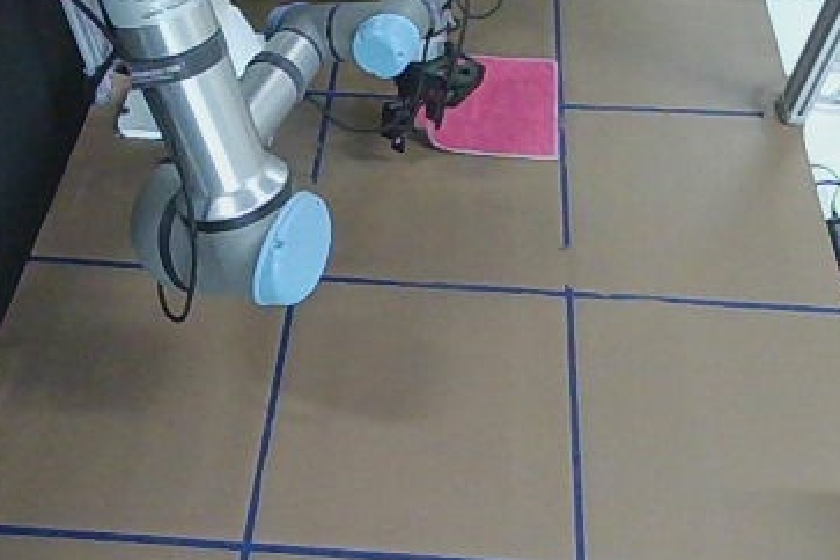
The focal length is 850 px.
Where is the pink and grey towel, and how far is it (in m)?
(512, 109), 1.448 m
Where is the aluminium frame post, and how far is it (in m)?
(836, 19), 1.263 m
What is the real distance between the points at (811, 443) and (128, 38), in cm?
93.9
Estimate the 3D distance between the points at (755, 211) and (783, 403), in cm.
34.2
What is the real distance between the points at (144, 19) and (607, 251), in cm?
79.6
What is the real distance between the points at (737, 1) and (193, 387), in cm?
125.3
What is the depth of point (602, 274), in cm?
125.8
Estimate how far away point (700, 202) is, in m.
1.34
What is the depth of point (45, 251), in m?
1.27
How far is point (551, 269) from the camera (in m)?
1.26
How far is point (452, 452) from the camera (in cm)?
109.1
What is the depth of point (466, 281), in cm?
124.9
